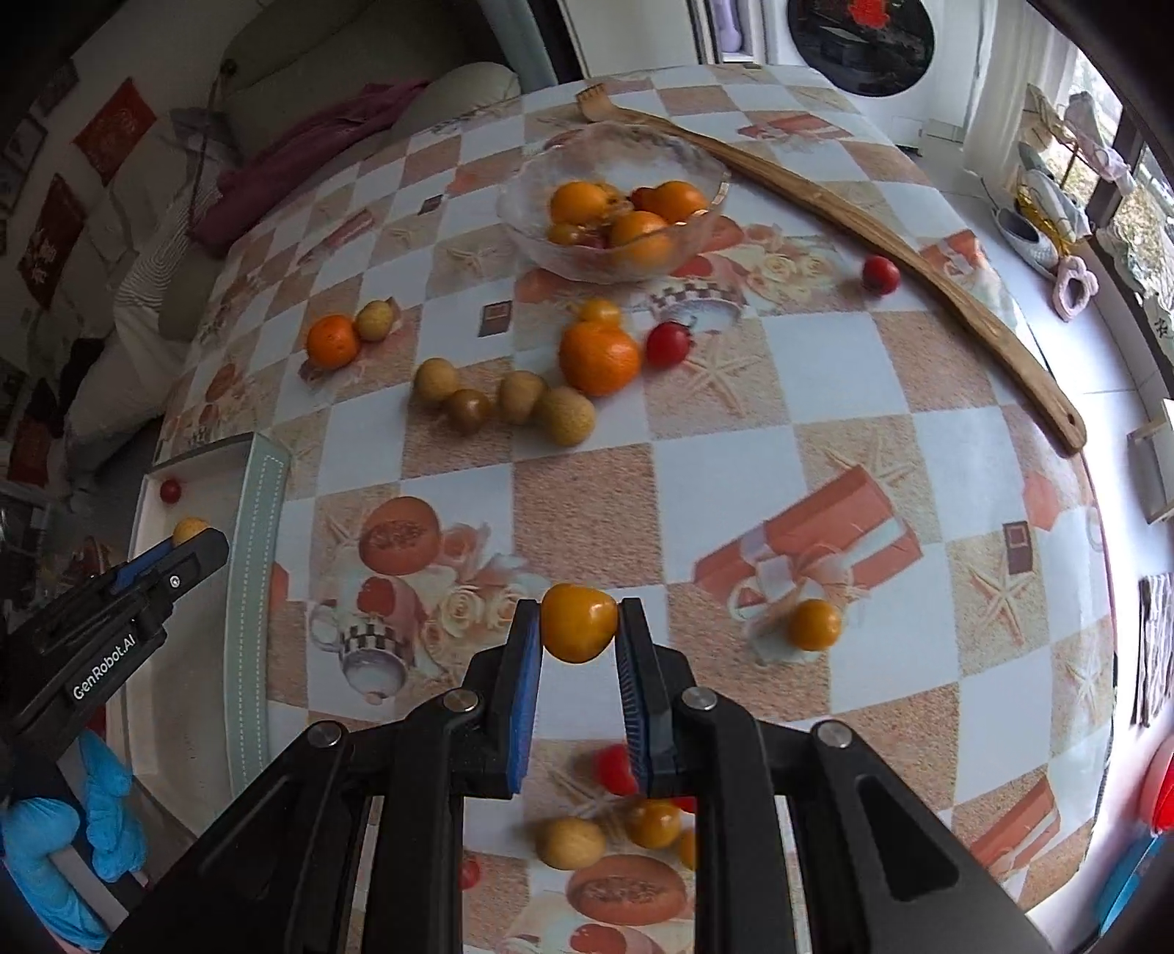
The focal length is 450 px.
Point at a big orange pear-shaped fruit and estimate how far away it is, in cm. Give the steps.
Position in the image: (580, 617)
Edges: (578, 585), (578, 663)
Size in pixels = 663 - 585 = 78 px
True size: about 2.0 cm
Distance from the camera = focal length * true size / size in pixels = 450 * 2.0 / 78 = 11.5 cm
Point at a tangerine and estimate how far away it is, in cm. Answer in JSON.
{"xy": [332, 343], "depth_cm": 24.4}
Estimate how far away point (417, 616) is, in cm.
20.2
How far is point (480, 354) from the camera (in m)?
0.238
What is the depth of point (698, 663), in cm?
16.6
